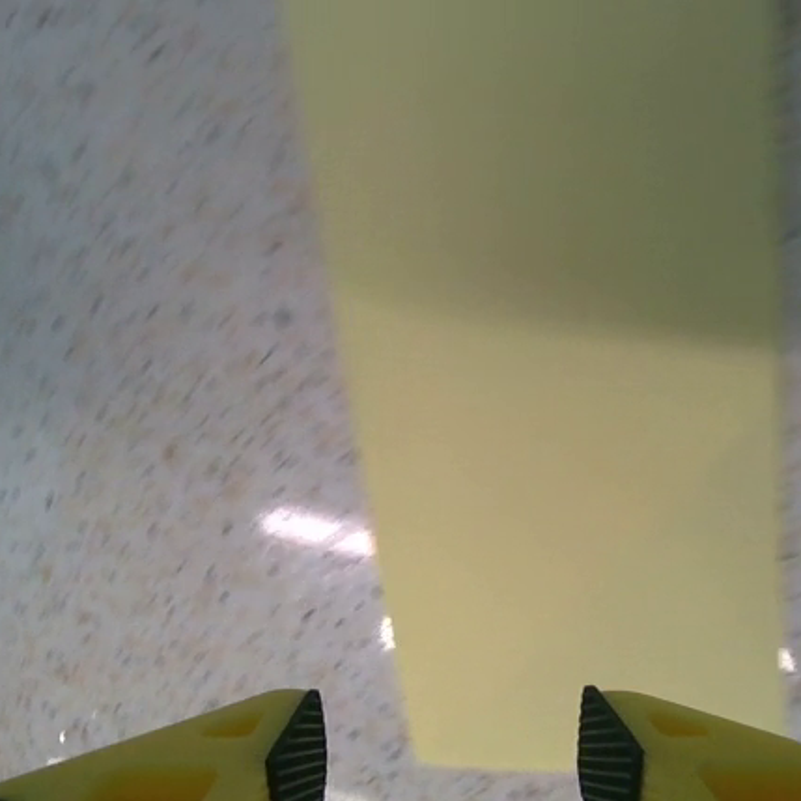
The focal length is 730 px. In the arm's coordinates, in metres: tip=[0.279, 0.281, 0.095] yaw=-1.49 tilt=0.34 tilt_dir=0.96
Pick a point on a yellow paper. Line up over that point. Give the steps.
Yellow paper: pixel (544, 170)
Spot straight below the gripper: (545, 513)
Offset right in the image ≈ -0.002 m
Offset up in the image ≈ 0.076 m
Image right, in the arm's axes = (cos(yaw), sin(yaw)) = (cos(-1.49), sin(-1.49)) = (0.081, -0.997)
Image up, in the arm's axes = (-sin(yaw), cos(yaw)) = (0.997, 0.081)
Move = offset right × image right + offset up × image up = -0.002 × (0.081, -0.997) + 0.076 × (0.997, 0.081) = (0.076, 0.008) m
Goal = tip + move = (0.279, 0.281) + (0.076, 0.008) = (0.355, 0.289) m
Length of the move = √(0.076² + 0.008²) = 0.076 m
Lined up already (within 0.02 m)? 0.076 ≥ 0.02, so no
